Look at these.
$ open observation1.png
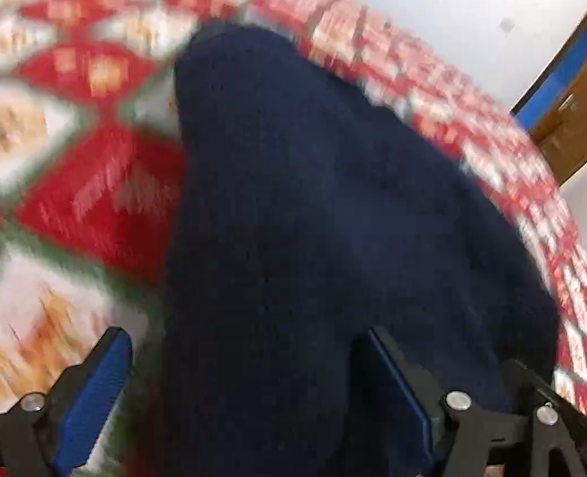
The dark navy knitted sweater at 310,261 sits 0.113m from the camera.
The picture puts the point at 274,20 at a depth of 0.432m.
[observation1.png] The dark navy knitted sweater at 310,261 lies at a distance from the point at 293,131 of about 0.059m.
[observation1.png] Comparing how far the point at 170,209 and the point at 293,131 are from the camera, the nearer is the point at 293,131.
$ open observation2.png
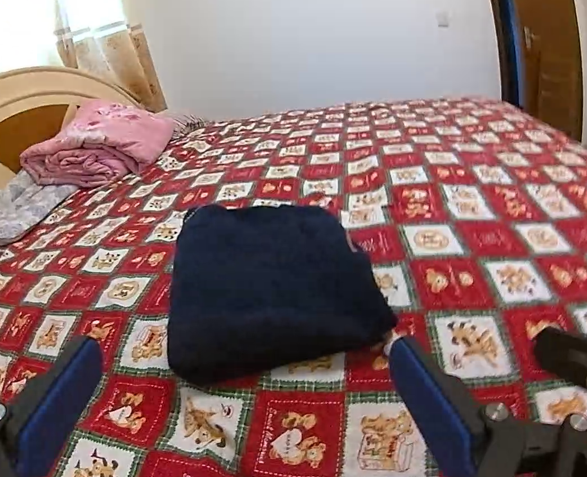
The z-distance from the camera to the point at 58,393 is 0.070m.
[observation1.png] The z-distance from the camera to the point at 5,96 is 0.147m.
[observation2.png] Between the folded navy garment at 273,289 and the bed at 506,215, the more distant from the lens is the bed.
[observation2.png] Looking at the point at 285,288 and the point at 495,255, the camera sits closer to the point at 285,288.
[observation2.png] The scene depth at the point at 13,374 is 0.346m.
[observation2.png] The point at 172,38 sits 2.047m from the camera.
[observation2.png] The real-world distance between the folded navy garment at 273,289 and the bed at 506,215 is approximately 0.419m.
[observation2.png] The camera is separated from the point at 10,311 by 0.456m.
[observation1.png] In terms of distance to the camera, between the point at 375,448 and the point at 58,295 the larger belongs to the point at 58,295.
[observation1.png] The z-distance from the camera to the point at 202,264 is 0.109m.
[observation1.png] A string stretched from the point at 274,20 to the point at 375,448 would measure 0.514m.
